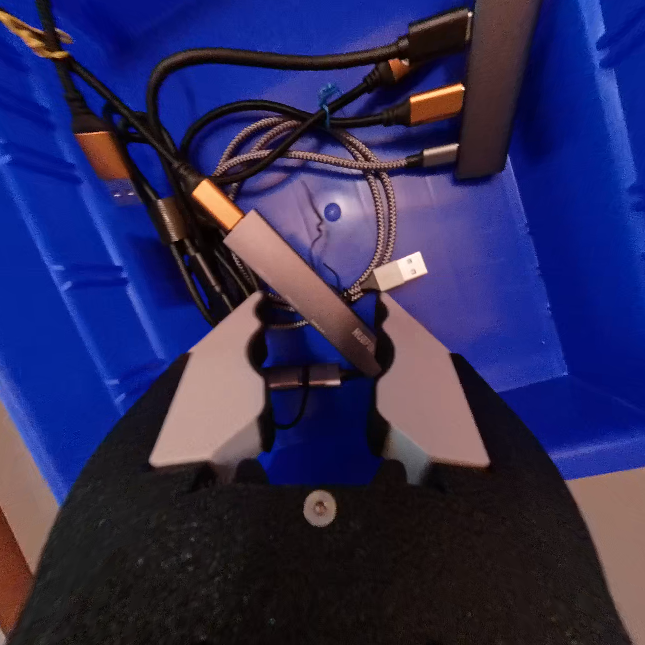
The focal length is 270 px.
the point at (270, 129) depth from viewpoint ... 15.0 centimetres.
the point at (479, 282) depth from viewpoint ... 15.0 centimetres.
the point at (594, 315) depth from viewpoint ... 12.0 centimetres.
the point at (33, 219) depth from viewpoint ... 9.7 centimetres.
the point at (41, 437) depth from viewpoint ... 8.4 centimetres.
